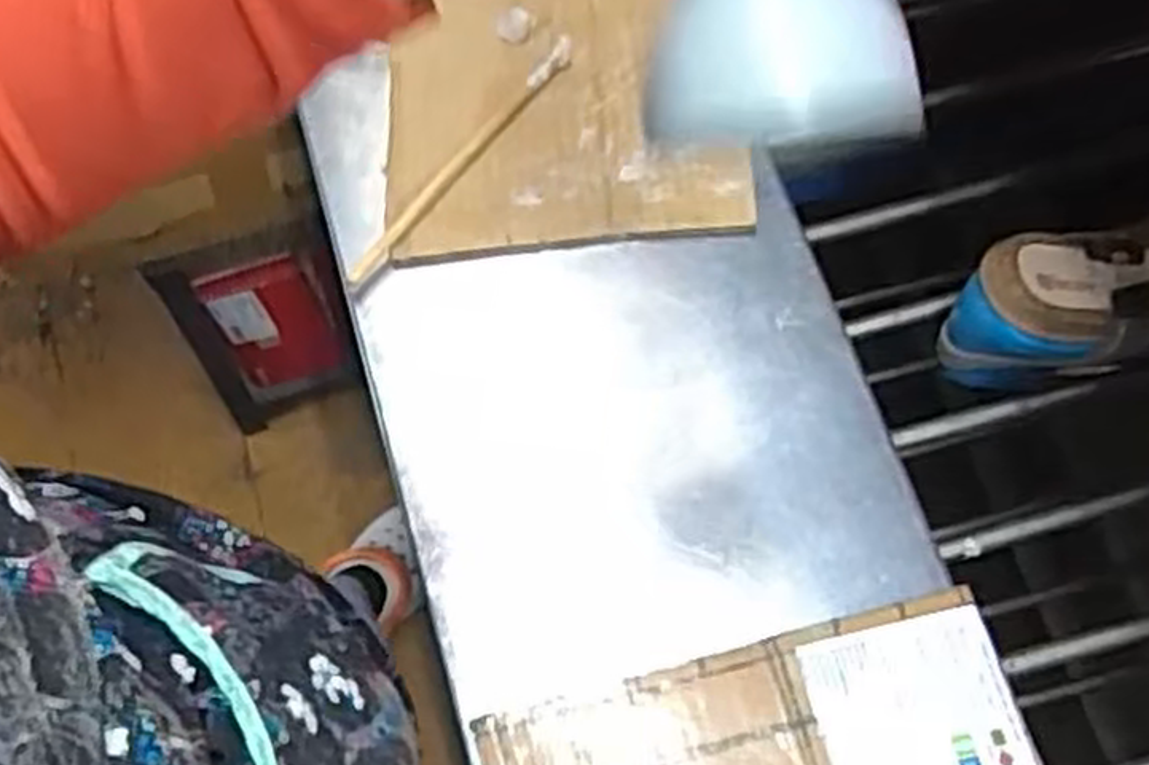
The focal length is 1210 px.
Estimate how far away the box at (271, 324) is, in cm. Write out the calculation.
Edge pixels: (237, 263), (305, 403)
True size ≈ 16.4 cm
Size in pixels = √((305 - 237)² + (403 - 263)²) = 156 px
Distance from the camera = focal length · true size / size in pixels = 1210 · 16.4 / 156 = 127.2 cm
